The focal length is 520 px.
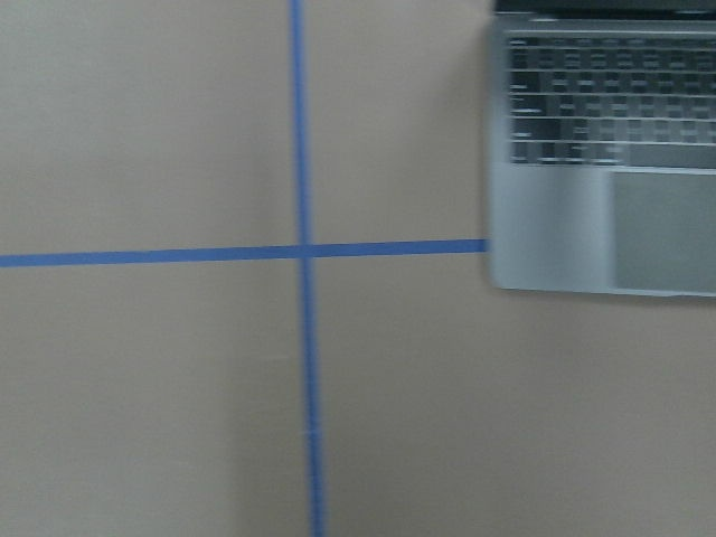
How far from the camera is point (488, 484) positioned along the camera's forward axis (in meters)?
0.37

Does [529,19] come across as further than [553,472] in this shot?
Yes

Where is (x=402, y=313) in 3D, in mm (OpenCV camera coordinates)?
(33, 32, 391)

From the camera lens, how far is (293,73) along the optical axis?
42.3 centimetres

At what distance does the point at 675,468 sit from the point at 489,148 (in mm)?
265

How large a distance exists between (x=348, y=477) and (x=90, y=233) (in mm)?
279

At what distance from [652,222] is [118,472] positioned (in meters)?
0.44

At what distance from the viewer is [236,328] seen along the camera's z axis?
0.40 meters

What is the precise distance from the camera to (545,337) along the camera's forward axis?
15.04 inches

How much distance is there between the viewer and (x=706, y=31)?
1.293 feet

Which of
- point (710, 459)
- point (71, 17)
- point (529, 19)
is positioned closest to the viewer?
point (710, 459)

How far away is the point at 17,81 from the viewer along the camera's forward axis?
44.3 centimetres

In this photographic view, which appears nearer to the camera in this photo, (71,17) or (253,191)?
(253,191)

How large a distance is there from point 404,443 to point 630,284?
20.1 centimetres

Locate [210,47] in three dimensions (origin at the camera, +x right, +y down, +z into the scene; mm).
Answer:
(-123, -187, 434)

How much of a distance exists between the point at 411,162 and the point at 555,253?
12.8 centimetres

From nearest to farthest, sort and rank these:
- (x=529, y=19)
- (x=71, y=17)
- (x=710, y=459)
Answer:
(x=710, y=459)
(x=529, y=19)
(x=71, y=17)

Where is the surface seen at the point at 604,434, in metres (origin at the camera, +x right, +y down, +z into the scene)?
(0.176, 0.117, 0.370)

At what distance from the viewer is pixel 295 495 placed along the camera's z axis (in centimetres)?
37.8

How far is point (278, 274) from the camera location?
40.1 cm

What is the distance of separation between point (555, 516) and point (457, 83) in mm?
330

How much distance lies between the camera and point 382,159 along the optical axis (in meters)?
0.41
